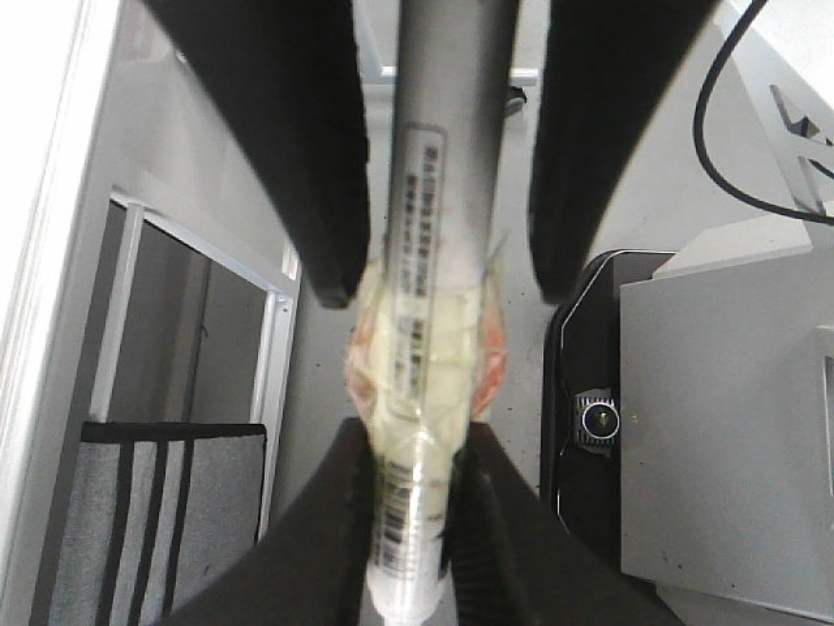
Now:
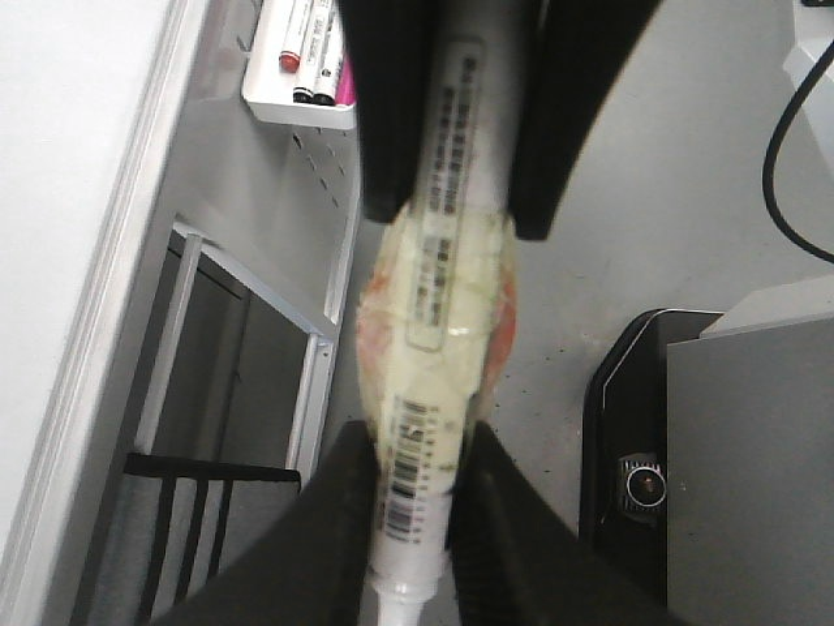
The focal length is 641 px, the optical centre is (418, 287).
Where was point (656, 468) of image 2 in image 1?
[610, 403]
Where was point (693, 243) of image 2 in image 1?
[650, 182]
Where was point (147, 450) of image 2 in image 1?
[103, 417]
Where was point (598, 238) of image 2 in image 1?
hidden
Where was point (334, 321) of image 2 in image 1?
[292, 277]
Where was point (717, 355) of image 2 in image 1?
[665, 295]
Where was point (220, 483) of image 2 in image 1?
[181, 443]
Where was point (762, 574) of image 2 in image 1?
[704, 498]
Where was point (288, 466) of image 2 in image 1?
[253, 420]
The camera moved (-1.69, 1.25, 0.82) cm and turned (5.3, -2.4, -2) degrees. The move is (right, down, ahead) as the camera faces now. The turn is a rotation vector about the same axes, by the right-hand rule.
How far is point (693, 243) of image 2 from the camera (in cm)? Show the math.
In image 1: (650, 182)
Lens distortion: small
With the camera's turn undone = (650, 182) rotated by (-5.3, 2.4, 2) degrees = (681, 250)
Disparity in x = 681 - 693 = -12 px
Pixels from centre = 681 - 418 = 263 px
Depth = (focal length × move right - pixels from centre × move ahead) / disparity = (641 × (-1.69) - 263 × 0.82) / (-12) = (-1083.29 - 215.66) / (-12) = -1298.95 / (-12) = 108.2 cm
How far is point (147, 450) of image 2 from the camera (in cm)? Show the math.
In image 1: (103, 417)
Lens distortion: small
With the camera's turn undone = (103, 417) rotated by (-5.3, 2.4, 2) degrees = (124, 466)
Disparity in x = 124 - 147 = -23 px
Pixels from centre = 124 - 418 = -294 px
Depth = (focal length × move right - pixels from centre × move ahead) / disparity = (641 × (-1.69) - (-294) × 0.82) / (-23) = (-1083.29 - (-241.08)) / (-23) = -842.21 / (-23) = 36.6 cm
